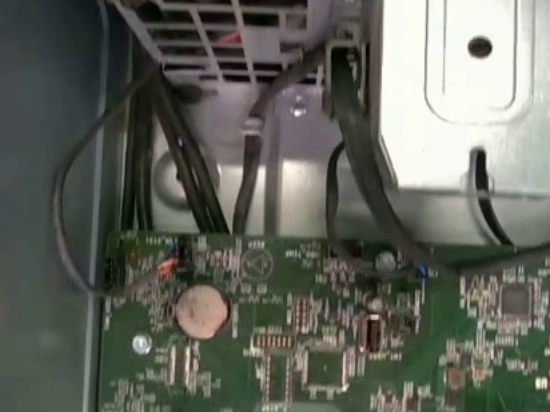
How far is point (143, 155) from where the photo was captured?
0.229 m

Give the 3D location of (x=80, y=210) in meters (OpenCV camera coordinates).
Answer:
(-0.070, 0.002, 0.193)

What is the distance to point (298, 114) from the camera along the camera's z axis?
227 mm

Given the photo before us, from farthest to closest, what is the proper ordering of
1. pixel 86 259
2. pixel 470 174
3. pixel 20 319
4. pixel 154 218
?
pixel 154 218, pixel 86 259, pixel 20 319, pixel 470 174

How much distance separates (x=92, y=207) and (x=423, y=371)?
0.468 ft

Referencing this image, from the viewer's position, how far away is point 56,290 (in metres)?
0.175

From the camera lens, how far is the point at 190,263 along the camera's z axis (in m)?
0.209

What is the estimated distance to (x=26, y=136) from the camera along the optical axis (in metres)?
0.154

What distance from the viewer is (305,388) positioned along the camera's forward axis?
20.2 cm

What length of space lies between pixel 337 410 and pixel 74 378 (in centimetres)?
9.9

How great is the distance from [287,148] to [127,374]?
11.2cm

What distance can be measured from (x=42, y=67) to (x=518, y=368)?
0.199 metres

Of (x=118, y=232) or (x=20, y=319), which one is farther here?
(x=118, y=232)

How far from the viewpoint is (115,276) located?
202 millimetres

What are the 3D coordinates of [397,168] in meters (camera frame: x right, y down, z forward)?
(0.030, -0.009, 0.128)

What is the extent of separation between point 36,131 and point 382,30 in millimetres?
103

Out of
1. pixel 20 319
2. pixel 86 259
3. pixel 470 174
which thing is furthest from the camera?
pixel 86 259

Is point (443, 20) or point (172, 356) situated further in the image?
point (172, 356)

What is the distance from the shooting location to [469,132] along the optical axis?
5.05 inches

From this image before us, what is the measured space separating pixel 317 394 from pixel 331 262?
5.2 centimetres

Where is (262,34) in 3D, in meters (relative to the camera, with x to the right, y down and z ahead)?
(-0.004, -0.055, 0.174)

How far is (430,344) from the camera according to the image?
203 millimetres

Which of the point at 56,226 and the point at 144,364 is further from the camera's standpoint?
the point at 144,364
